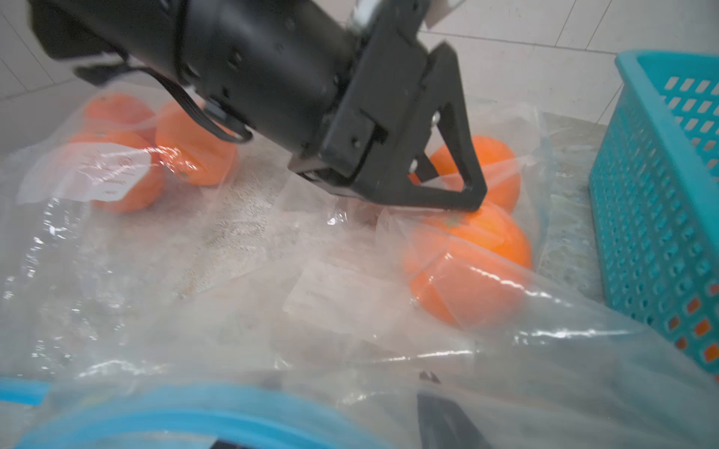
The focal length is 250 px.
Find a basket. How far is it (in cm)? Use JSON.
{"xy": [637, 228], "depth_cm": 16.8}
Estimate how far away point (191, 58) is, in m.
0.09
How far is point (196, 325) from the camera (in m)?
0.19
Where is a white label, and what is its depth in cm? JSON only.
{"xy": [83, 172], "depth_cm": 21.8}
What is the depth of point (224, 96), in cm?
10.2
